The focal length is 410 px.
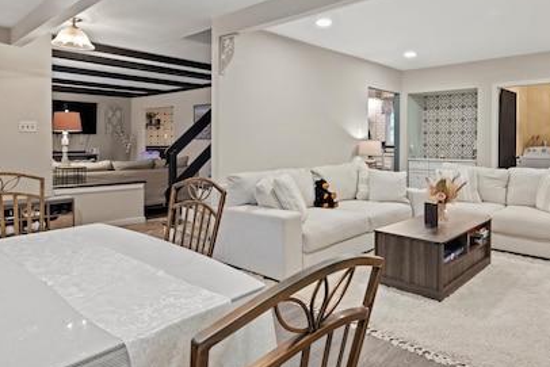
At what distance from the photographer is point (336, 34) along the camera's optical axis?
181 inches

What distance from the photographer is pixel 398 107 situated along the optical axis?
22.9 ft

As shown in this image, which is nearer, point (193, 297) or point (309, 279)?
point (309, 279)

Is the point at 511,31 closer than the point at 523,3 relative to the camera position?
No

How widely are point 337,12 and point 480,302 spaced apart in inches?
110

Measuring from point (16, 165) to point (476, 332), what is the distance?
4680mm

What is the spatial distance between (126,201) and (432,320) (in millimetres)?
4201

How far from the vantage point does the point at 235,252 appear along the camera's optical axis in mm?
3794

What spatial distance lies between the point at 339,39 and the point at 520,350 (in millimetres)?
3767

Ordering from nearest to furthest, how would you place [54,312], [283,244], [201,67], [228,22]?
[54,312], [283,244], [228,22], [201,67]

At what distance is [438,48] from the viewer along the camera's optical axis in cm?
516

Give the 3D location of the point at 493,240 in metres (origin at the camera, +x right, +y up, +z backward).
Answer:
(2.27, -0.58, -4.17)

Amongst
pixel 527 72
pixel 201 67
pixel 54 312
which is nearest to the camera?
pixel 54 312

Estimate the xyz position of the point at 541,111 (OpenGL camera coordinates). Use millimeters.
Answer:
(4876, 1315, -7081)

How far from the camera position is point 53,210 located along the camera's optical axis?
4.68m

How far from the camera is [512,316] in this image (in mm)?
2674

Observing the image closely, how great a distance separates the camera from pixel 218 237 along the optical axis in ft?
12.9

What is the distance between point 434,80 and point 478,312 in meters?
4.67

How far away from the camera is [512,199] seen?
14.8ft

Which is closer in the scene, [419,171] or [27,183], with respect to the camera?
[27,183]

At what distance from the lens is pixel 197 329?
1123mm

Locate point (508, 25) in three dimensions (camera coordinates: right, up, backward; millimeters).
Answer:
(2501, 1692, -4064)

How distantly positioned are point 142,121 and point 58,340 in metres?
10.2
